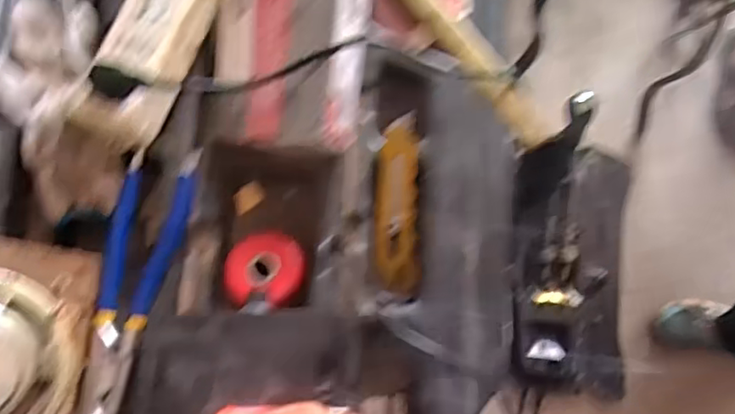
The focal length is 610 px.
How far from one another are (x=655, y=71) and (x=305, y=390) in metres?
1.120

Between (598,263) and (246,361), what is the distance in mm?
1034

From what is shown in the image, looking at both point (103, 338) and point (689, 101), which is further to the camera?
point (689, 101)

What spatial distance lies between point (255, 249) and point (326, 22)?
0.606 feet

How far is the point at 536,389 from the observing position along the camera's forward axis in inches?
46.92

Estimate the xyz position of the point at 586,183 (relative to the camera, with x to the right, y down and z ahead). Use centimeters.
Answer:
(45.3, -4.9, 123.8)

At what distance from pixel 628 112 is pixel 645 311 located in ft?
1.365

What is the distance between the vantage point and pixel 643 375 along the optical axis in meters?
1.181

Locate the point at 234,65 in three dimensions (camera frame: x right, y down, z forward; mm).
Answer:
(-103, -110, 481)

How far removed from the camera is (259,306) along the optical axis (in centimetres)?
42.7

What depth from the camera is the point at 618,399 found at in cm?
119.1

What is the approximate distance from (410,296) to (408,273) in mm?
19

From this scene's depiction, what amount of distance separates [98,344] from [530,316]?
3.083 feet

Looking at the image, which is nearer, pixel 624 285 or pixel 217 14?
pixel 217 14

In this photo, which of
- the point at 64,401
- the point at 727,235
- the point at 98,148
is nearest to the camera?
the point at 64,401

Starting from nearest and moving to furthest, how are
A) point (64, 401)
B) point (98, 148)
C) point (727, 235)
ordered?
point (64, 401) < point (98, 148) < point (727, 235)

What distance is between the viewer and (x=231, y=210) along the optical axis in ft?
1.682

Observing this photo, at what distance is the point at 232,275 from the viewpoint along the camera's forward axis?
18.97 inches

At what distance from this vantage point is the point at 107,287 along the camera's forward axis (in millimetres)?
453

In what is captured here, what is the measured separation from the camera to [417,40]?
567mm

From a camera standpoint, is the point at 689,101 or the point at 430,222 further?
the point at 689,101

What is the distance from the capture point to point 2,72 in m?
0.471

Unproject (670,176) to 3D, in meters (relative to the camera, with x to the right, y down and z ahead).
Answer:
(0.626, -0.063, 1.228)
